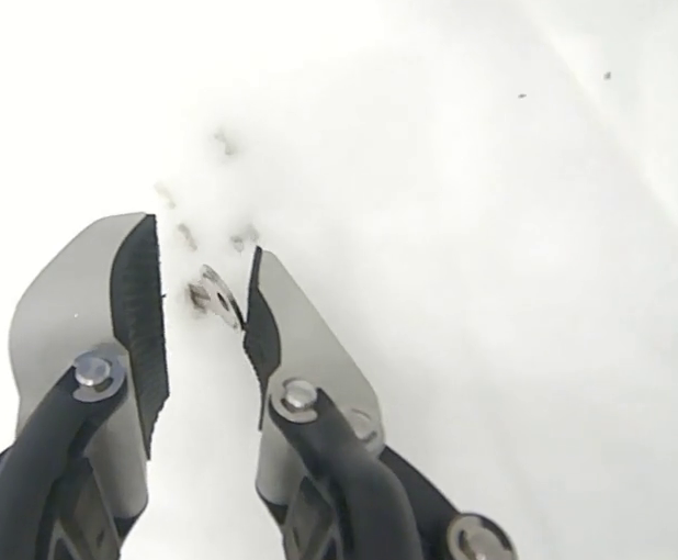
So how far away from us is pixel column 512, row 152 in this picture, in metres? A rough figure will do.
It's about 0.14 m away.
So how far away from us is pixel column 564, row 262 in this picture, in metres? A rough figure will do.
It's about 0.14 m away.
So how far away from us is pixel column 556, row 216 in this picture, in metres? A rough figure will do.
It's about 0.14 m away.
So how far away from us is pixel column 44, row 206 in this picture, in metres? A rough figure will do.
It's about 0.16 m away.
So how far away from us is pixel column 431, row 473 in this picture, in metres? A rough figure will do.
It's about 0.16 m away.
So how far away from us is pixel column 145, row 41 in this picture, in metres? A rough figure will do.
It's about 0.15 m away.
